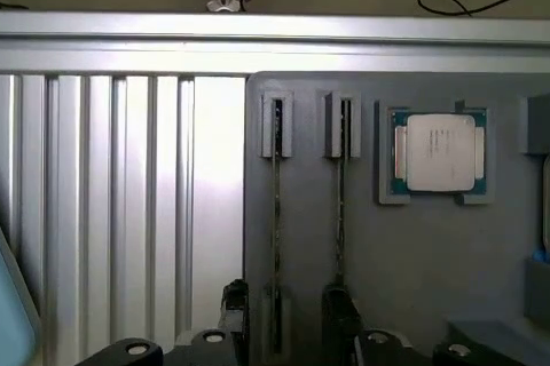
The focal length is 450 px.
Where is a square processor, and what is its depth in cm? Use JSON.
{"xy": [438, 146], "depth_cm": 24.3}
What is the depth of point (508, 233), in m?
0.258
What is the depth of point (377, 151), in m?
0.251
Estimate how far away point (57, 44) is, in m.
0.269
